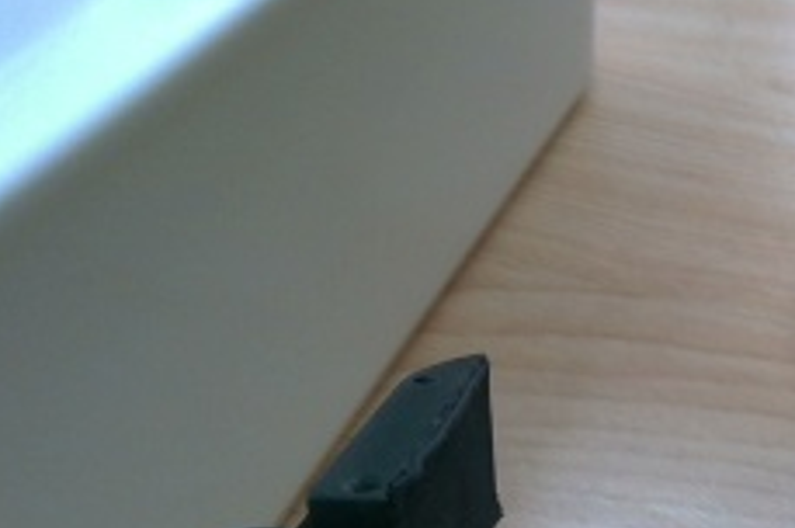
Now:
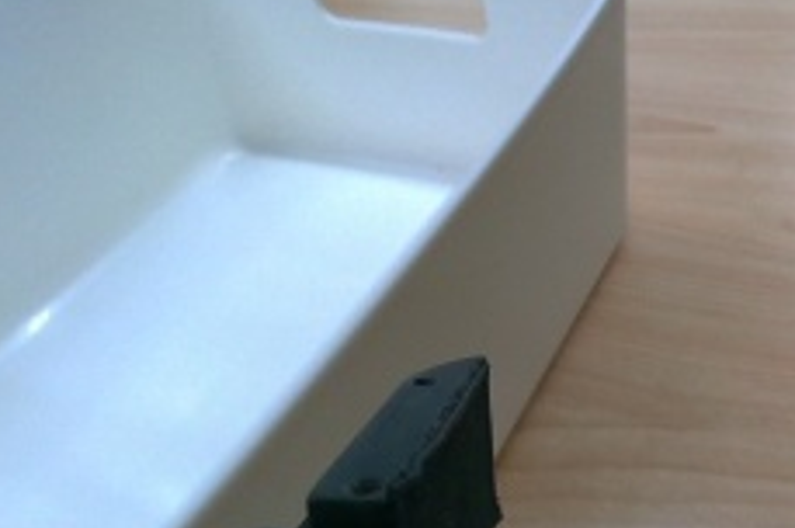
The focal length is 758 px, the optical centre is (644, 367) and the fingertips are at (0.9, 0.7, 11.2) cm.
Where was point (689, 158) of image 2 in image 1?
[667, 9]
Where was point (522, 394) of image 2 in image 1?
[458, 251]
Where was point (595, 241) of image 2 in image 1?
[552, 95]
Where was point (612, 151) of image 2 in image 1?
out of view
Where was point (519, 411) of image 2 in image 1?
[452, 270]
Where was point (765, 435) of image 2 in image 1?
[737, 307]
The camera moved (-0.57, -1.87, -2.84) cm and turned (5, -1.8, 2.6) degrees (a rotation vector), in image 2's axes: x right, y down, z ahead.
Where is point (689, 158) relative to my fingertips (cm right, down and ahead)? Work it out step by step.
In image 1: (667, 9)
Lens distortion: small
With the camera's turn undone = (667, 9) rotated by (-5, 1.8, -2.6) degrees = (675, 85)
Disparity in y = 85 - 158 = -73 px
Pixels from centre = 85 - 367 = -282 px
Depth = (focal length * move down - pixels from centre * move ahead) / disparity = (758 * (-1.87) - (-282) * (-2.84)) / (-73) = (-1417.46 - 800.88) / (-73) = -2218.34 / (-73) = 30.4 cm
Right of the camera = (x - centre x) * depth / focal length = (689 - 644) * 30.4 / 758 = 1.8 cm
Down from the camera = (y - centre y) * depth / focal length = (158 - 367) * 30.4 / 758 = -8.4 cm
From the fingertips = (right, down, depth) - fingertips = (1.8, -8.4, 30.4) - (0.9, 0.7, 11.2) = (0.9, -9.1, 19.2) cm
If I closed now, would that point be between the fingertips? no
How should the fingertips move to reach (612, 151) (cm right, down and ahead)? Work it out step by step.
In image 1: out of view, so can't triangulate
Depth by eye: about 22.6 cm
Right of the camera = (x - centre x) * depth / focal length = (612 - 644) * 22.6 / 758 = -1.0 cm
Down from the camera = (y - centre y) * depth / focal length = (151 - 367) * 22.6 / 758 = -6.4 cm
From the fingertips = (right, down, depth) - fingertips = (-1.0, -6.4, 22.6) - (0.9, 0.7, 11.2) = (-1.9, -7.1, 11.4) cm
If I closed now, would that point be between the fingertips? no
